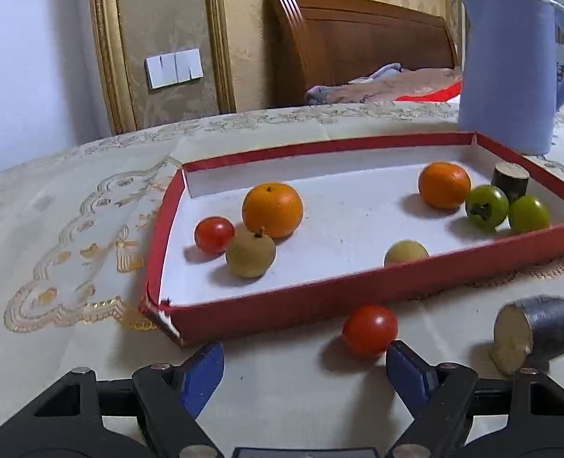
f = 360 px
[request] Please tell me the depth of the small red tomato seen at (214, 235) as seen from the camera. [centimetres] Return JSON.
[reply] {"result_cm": 23.8}
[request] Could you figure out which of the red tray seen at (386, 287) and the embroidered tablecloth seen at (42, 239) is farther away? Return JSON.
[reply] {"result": "embroidered tablecloth"}
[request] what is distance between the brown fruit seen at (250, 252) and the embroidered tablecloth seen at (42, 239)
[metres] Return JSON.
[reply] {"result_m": 0.240}
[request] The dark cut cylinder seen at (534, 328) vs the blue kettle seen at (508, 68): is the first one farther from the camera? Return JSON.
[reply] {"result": false}
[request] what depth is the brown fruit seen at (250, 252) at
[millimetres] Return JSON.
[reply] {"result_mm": 213}
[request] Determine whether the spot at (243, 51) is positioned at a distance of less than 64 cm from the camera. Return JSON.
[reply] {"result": false}
